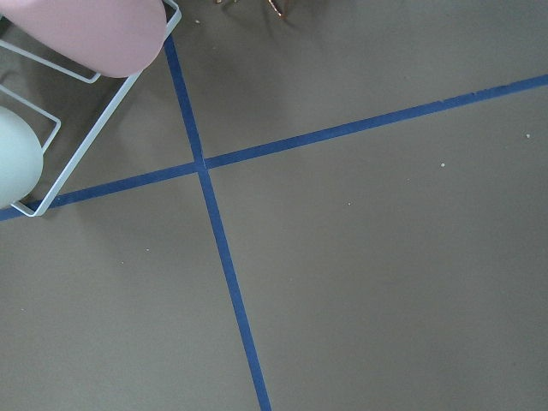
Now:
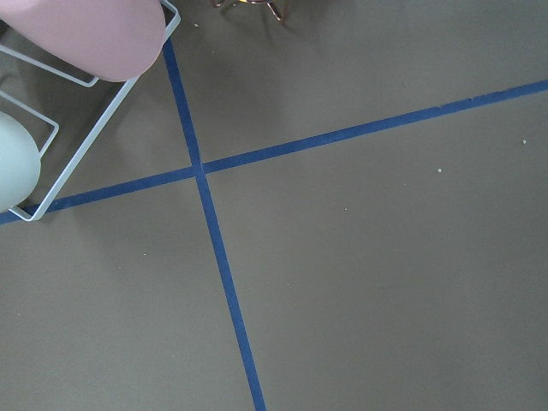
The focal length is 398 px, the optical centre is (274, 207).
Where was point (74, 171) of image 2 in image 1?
[76, 167]
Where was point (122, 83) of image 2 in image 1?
[124, 79]
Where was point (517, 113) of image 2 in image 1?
[521, 107]
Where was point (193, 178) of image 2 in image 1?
[196, 173]
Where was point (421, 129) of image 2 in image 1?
[424, 124]
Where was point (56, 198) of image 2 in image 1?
[59, 193]
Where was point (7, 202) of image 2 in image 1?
[9, 197]
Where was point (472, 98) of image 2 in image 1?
[475, 92]
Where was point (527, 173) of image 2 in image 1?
[531, 167]
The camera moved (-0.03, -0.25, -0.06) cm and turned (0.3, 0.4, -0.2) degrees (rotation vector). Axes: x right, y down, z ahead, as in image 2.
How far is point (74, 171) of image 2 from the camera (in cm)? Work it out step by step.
Match in image 1: (76, 167)
Lens distortion: small
With the camera's turn undone = (76, 167) rotated by (-0.3, -0.4, 0.2) degrees = (73, 168)
Parallax in y = 168 - 171 = -3 px, too small to triangulate
Estimated depth: about 36.4 cm
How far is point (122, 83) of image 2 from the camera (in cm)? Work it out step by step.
Match in image 1: (124, 79)
Lens distortion: small
With the camera's turn undone = (124, 79) rotated by (-0.3, -0.4, 0.2) degrees = (122, 80)
Parallax in y = 80 - 83 = -3 px, too small to triangulate
Estimated depth: about 36.2 cm
